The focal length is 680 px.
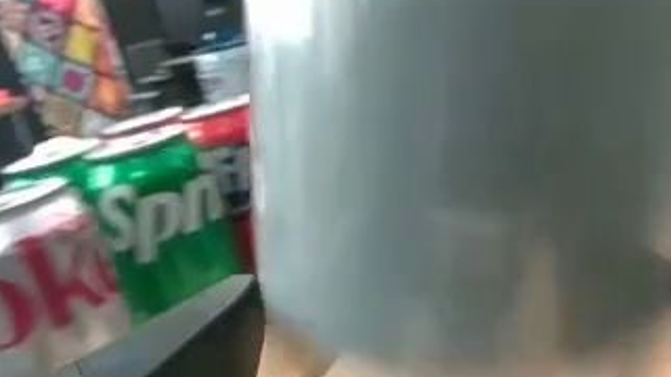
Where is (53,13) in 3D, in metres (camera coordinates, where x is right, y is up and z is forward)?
(-2.083, 1.313, 5.381)

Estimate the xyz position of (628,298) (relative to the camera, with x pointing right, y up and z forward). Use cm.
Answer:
(4.1, -1.5, 9.1)

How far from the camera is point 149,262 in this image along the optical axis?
370mm

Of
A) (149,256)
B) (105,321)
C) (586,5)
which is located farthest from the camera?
(149,256)

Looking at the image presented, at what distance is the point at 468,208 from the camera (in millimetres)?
86

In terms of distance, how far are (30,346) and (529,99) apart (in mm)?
270

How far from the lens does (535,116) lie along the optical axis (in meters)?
0.081

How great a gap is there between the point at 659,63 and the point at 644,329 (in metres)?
0.039

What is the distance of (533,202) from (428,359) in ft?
0.089

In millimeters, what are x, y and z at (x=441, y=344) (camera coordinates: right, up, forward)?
(15, -22, 93)

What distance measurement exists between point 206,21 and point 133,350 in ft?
13.563

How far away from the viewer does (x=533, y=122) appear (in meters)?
0.081

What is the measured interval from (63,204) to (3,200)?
0.094 ft

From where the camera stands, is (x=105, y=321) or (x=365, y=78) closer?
(x=365, y=78)

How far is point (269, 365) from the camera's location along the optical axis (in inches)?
14.22

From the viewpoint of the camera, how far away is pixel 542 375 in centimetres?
9.2

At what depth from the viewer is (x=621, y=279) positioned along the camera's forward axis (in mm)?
90

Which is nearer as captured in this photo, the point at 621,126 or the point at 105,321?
the point at 621,126

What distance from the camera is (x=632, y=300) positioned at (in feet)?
0.298

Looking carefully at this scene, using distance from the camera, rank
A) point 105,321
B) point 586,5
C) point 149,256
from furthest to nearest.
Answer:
1. point 149,256
2. point 105,321
3. point 586,5

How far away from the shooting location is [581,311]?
0.090 metres

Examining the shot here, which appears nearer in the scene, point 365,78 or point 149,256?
point 365,78
